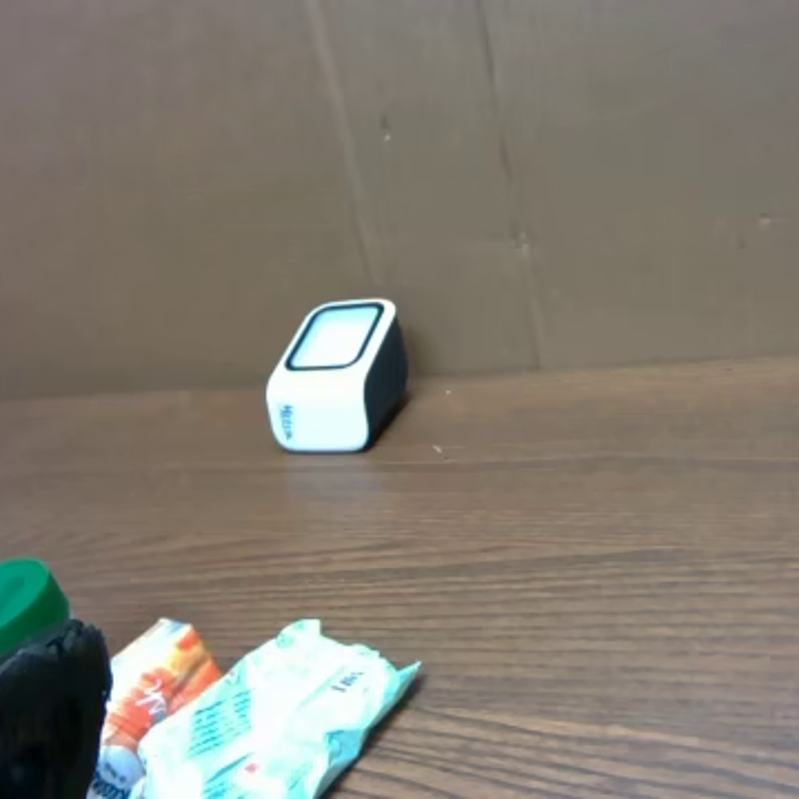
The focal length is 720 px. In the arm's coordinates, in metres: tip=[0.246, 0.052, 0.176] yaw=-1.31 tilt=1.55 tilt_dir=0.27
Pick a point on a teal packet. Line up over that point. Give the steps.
Teal packet: pixel (276, 711)
Spot straight below the gripper: below the image
Gap right in the image ≈ -0.120 m
Gap up in the image ≈ 0.150 m
Image right, in the arm's axes = (cos(yaw), sin(yaw)) = (cos(-1.31), sin(-1.31)) = (0.258, -0.966)
Image up, in the arm's axes = (-sin(yaw), cos(yaw)) = (0.966, 0.258)
Move = gap right × image right + gap up × image up = -0.120 × (0.258, -0.966) + 0.150 × (0.966, 0.258) = (0.114, 0.155) m
Goal = tip + move = (0.246, 0.052) + (0.114, 0.155) = (0.360, 0.207) m
Distance to move = √(0.114² + 0.155²) = 0.192 m
Lined up before the move (within 0.02 m)? 0.192 ≥ 0.02, so no
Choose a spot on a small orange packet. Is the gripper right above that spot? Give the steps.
Small orange packet: pixel (158, 680)
Spot straight below the gripper: below the image
Gap right in the image ≈ -0.169 m
Gap up in the image ≈ 0.155 m
Image right, in the arm's axes = (cos(yaw), sin(yaw)) = (cos(-1.31), sin(-1.31)) = (0.258, -0.966)
Image up, in the arm's axes = (-sin(yaw), cos(yaw)) = (0.966, 0.258)
Move = gap right × image right + gap up × image up = -0.169 × (0.258, -0.966) + 0.155 × (0.966, 0.258) = (0.106, 0.203) m
Goal = tip + move = (0.246, 0.052) + (0.106, 0.203) = (0.352, 0.255) m
Distance to move = √(0.106² + 0.203²) = 0.229 m
Lined up (within 0.02 m)? 0.229 ≥ 0.02, so no
